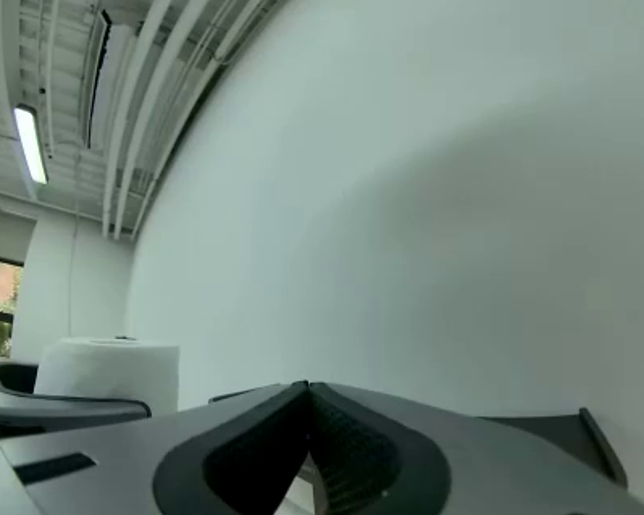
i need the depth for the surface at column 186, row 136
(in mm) 1576
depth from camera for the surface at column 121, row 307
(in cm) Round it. 278
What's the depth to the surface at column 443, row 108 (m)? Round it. 0.22
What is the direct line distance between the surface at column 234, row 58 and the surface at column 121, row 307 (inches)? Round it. 134
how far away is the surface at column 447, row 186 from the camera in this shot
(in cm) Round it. 20
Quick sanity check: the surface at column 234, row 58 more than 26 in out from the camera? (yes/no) Yes.
